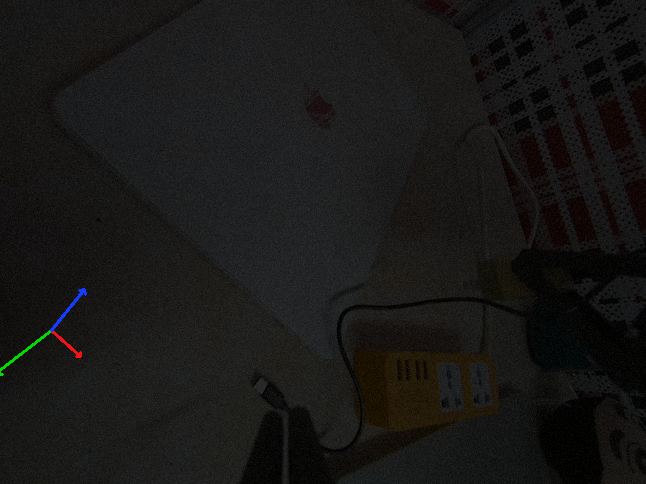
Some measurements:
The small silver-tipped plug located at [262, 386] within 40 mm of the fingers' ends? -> no
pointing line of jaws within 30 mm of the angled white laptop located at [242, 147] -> no
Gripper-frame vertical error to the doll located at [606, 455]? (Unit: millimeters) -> 242 down
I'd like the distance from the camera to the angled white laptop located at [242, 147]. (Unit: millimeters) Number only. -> 210
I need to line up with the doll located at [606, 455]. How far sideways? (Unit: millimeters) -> 334 to the right
